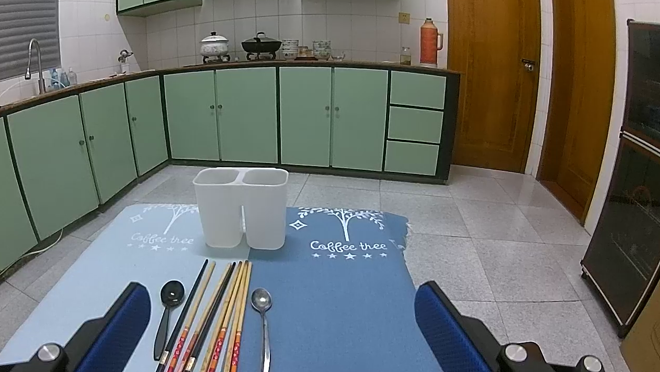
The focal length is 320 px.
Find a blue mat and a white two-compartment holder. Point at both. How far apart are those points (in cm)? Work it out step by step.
Blue mat: at (334, 352), depth ≈ 34.4 cm
White two-compartment holder: at (241, 214), depth ≈ 53.5 cm
Difference across the image ≈ 20.1 cm
Depth difference = 53.5 - 34.4 = 19.1 cm
Straight-line distance = √(difference across the image² + depth difference²) = √(20.1² + 19.1²) = 27.7 cm
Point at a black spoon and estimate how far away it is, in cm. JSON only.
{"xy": [169, 302], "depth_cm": 41.1}
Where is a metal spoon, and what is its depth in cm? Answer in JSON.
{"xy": [262, 328], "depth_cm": 38.1}
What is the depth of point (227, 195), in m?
0.50
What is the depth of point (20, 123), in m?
1.14
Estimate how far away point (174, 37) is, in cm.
260.6
